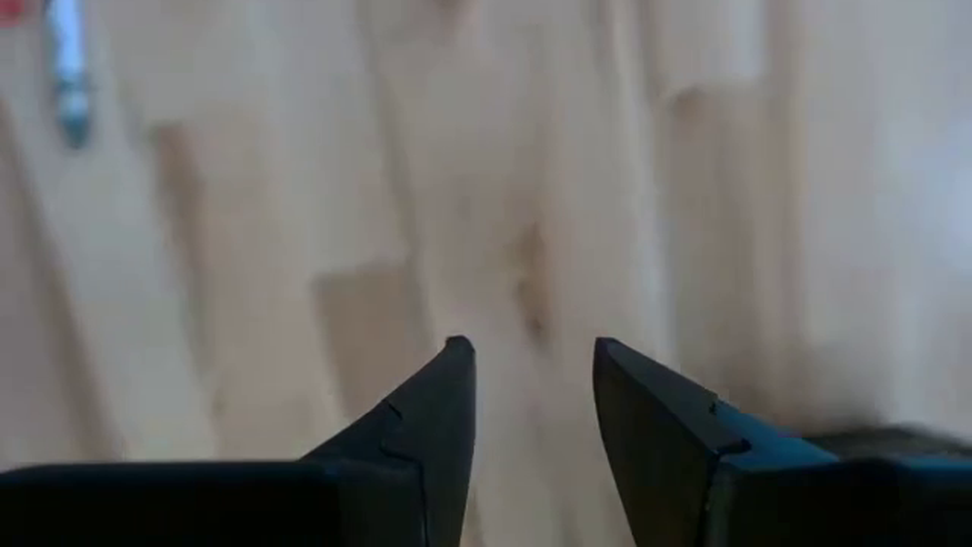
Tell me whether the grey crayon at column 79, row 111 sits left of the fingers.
yes
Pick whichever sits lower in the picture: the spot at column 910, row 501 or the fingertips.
the spot at column 910, row 501
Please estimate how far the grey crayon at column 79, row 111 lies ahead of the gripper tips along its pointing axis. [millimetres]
79 mm
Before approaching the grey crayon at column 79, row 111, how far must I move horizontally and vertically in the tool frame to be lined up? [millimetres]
left: 152 mm / up: 49 mm
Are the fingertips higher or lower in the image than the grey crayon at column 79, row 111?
lower
